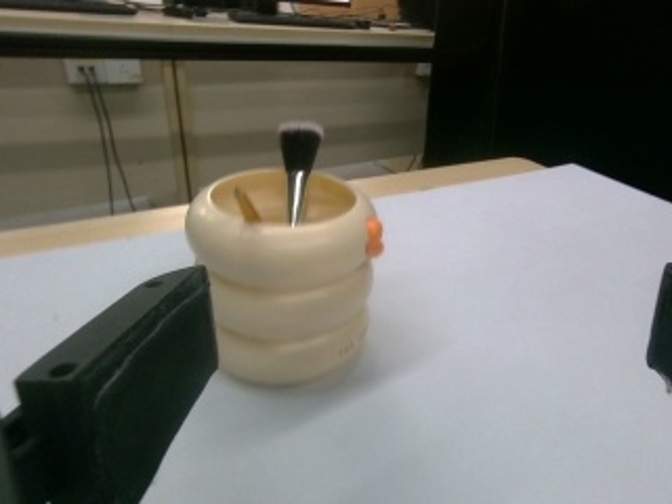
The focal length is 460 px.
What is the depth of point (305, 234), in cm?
21.8
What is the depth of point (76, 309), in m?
0.297
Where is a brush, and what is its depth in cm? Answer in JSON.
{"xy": [297, 166], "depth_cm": 26.7}
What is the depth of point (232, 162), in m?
1.553
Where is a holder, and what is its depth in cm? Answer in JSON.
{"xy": [282, 278], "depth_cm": 21.7}
